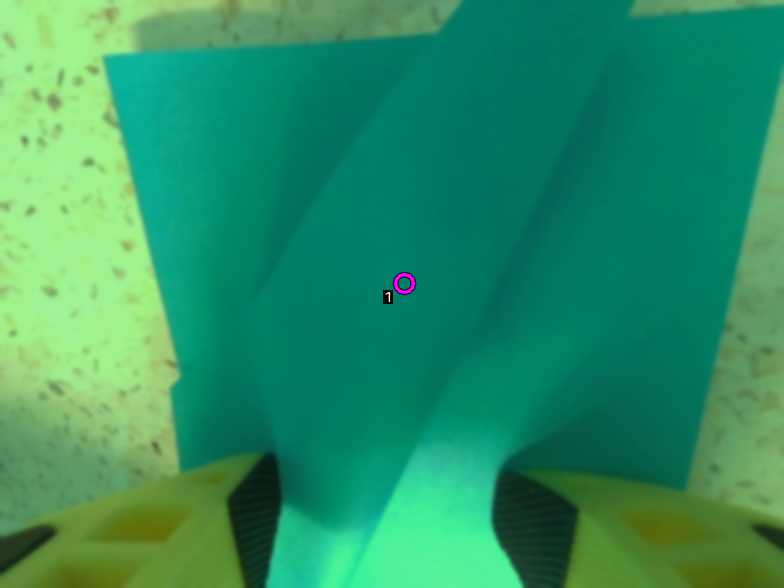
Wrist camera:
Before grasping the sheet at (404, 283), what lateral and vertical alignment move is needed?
0.0 cm right, then 4.1 cm up
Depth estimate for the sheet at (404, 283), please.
7.6 cm
